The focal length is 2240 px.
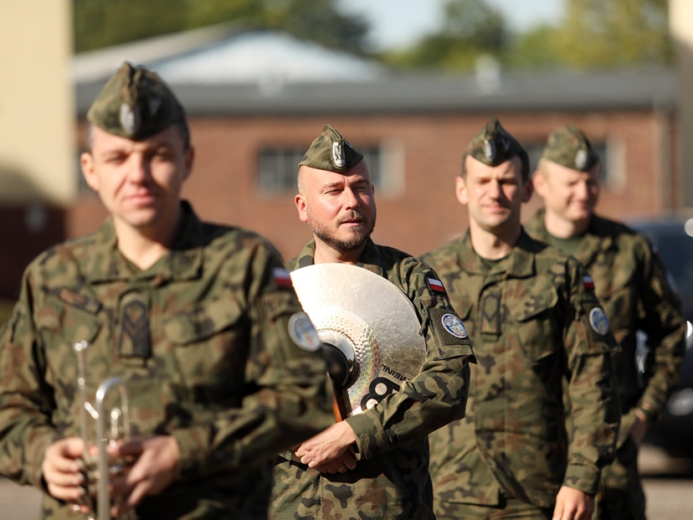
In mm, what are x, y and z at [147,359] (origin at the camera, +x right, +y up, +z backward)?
(-491, -246, -5528)

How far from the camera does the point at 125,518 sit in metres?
5.29

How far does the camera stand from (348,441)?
7.65 meters

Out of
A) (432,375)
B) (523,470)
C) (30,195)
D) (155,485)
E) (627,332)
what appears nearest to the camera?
(155,485)

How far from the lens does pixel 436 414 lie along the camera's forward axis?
772cm

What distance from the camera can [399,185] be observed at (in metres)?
64.9

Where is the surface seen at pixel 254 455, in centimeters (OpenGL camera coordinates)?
(-22, -48, -548)

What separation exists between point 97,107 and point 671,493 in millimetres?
15079

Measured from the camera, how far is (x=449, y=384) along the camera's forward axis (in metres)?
7.82

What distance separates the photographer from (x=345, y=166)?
8.18 m

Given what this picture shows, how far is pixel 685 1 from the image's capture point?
65.4 metres

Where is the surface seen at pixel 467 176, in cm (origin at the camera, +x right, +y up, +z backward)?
(54, 37, -995)

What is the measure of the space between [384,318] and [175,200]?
7.84ft

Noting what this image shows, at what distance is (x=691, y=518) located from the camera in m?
17.5

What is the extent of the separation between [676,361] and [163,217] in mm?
6195

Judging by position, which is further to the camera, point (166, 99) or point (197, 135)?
point (197, 135)

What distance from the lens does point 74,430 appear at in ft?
18.1

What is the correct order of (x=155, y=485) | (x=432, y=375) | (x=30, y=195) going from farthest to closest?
(x=30, y=195)
(x=432, y=375)
(x=155, y=485)

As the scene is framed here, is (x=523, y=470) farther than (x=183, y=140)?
Yes

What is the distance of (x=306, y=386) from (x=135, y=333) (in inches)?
17.5

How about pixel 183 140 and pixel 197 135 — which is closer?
pixel 183 140

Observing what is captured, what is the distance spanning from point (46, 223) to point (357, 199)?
55.1 m

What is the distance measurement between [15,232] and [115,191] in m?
57.7
